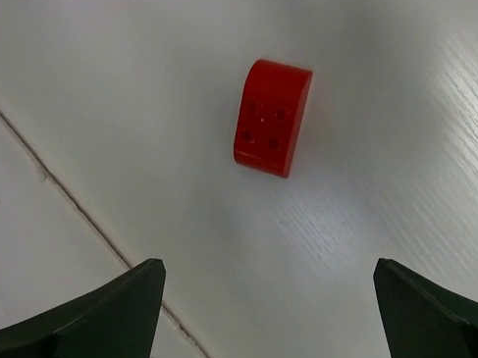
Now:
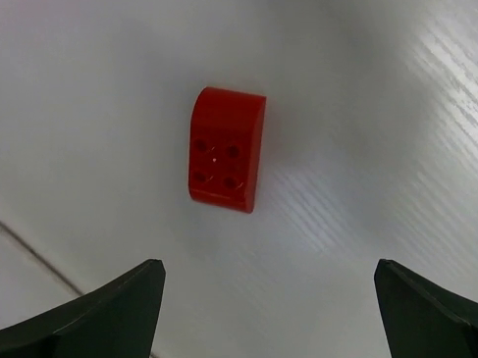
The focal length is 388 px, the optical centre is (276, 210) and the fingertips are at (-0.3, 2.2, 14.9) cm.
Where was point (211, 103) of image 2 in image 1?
[263, 73]
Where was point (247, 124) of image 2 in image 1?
[294, 93]
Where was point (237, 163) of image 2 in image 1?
[282, 125]
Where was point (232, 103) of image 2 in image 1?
[282, 73]
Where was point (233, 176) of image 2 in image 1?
[277, 137]
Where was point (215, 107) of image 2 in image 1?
[266, 76]
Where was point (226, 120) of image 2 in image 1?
[276, 86]
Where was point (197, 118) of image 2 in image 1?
[250, 84]
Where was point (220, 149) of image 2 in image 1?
[268, 111]
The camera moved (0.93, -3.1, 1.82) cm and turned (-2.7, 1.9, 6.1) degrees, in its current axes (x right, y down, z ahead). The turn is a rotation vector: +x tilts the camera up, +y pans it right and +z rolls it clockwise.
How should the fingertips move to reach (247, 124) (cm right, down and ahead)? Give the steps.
Match in image 1: (294, 93)
Lens distortion: small
Without the rotation = (294, 93) rotated by (2.7, -1.9, -6.1) degrees = (268, 72)
Disparity in y = 72 − 124 = -52 px
Pixels from centre = 72 − 210 = -138 px
Depth = (focal length × move down − pixels from centre × move ahead) ÷ disparity = (388 × (-3.1) − (-138) × 1.82) ÷ (-52) = (-1202.8 − (-251.16)) ÷ (-52) = -951.64 ÷ (-52) = 18.3 cm
Right of the camera = (x − centre x) × depth ÷ focal length = (247 − 276) × 18.3 ÷ 388 = -1.4 cm
Down from the camera = (y − centre y) × depth ÷ focal length = (124 − 210) × 18.3 ÷ 388 = -4.1 cm
From the fingertips = (right, down, depth) − fingertips = (-1.4, -4.1, 18.3) − (-0.3, 2.2, 14.9) = (-1.1, -6.3, 3.4) cm
Is that point where the fingertips would close? no
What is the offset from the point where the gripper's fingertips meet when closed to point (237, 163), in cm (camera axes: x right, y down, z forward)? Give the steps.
Match in image 1: (282, 125)
Lens distortion: small
Without the rotation = (282, 125) rotated by (2.7, -1.9, -6.1) degrees = (259, 106)
Disparity in y = 106 − 163 = -57 px
Pixels from centre = 106 − 210 = -104 px
Depth = (focal length × move down − pixels from centre × move ahead) ÷ disparity = (388 × (-3.1) − (-104) × 1.82) ÷ (-57) = (-1202.8 − (-189.28)) ÷ (-57) = -1013.52 ÷ (-57) = 17.8 cm
Right of the camera = (x − centre x) × depth ÷ focal length = (237 − 276) × 17.8 ÷ 388 = -1.8 cm
Down from the camera = (y − centre y) × depth ÷ focal length = (163 − 210) × 17.8 ÷ 388 = -2.2 cm
From the fingertips = (right, down, depth) − fingertips = (-1.8, -2.2, 17.8) − (-0.3, 2.2, 14.9) = (-1.5, -4.4, 2.9) cm
Is that point where the fingertips would close? no
